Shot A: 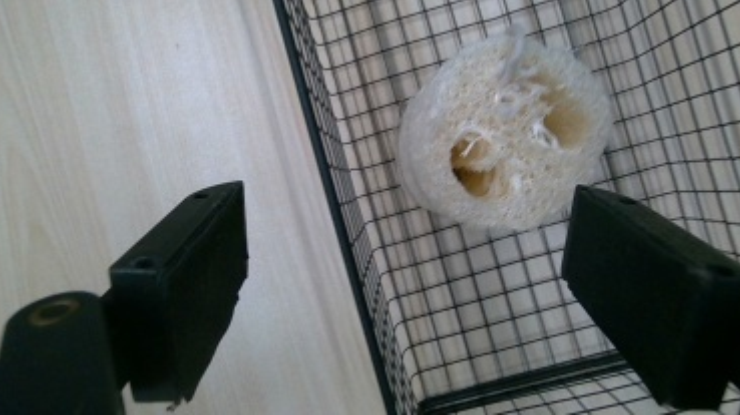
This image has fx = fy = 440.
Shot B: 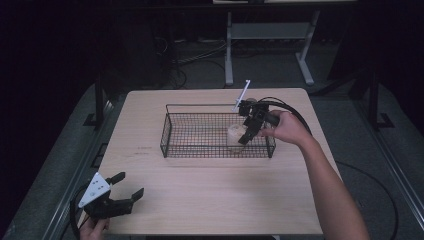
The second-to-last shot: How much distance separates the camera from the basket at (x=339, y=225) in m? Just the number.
0.138
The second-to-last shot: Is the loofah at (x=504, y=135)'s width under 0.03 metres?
Nope
